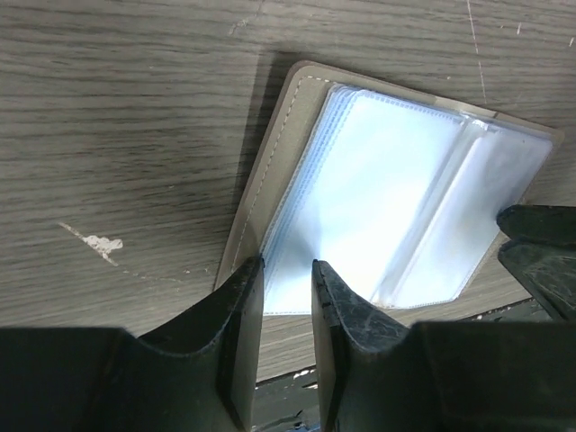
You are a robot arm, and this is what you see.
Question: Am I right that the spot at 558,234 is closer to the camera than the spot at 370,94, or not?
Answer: No

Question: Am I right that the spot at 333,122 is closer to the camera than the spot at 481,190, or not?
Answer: Yes

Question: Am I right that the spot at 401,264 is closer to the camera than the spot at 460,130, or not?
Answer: No

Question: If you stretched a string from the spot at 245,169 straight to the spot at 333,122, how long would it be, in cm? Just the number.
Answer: 3.3

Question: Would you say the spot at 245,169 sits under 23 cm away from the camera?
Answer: Yes

